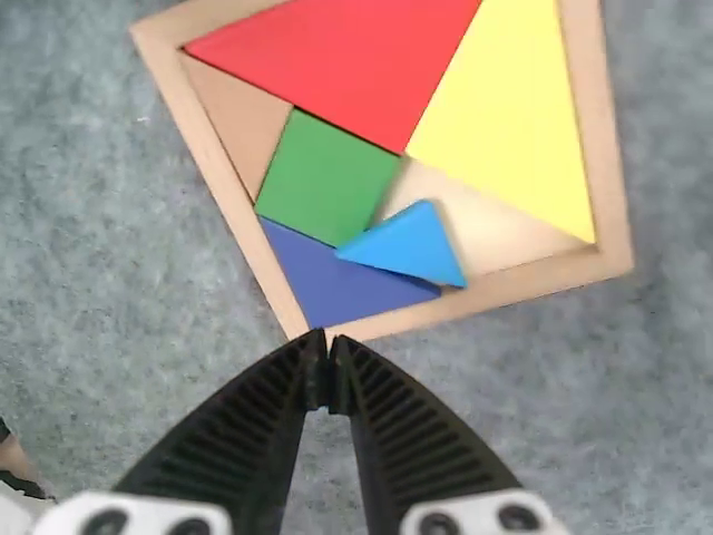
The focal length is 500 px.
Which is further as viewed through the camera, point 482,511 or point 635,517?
point 635,517

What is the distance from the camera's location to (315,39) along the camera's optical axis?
0.15 metres

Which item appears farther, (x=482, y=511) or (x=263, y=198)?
(x=263, y=198)

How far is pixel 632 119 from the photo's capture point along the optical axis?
161 mm

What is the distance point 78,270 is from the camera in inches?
7.45

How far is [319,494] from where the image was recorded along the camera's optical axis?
0.25 m

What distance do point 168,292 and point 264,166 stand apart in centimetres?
6.5

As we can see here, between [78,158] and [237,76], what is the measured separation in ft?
0.20

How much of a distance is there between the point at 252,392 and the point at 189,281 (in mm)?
100

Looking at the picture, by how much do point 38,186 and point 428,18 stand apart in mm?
140

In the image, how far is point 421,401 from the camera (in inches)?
3.99

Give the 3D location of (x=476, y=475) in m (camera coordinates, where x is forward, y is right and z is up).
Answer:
(0.084, 0.021, -0.035)

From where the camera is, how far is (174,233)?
0.595 feet

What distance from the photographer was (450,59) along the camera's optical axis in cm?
14.9

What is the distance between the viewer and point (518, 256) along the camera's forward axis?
7.16 inches

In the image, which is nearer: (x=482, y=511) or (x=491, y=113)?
(x=482, y=511)

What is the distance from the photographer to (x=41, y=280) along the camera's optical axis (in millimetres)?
192

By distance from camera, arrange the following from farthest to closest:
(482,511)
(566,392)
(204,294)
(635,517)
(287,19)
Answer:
(635,517) > (566,392) > (204,294) > (287,19) > (482,511)

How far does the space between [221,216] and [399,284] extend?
0.07m

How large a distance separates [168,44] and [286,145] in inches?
1.78

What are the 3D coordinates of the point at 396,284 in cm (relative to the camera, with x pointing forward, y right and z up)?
(18.1, 1.6, -0.8)

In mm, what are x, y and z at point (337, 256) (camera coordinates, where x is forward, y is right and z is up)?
(177, -5, 2)

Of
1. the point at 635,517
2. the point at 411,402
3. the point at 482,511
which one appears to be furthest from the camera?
the point at 635,517
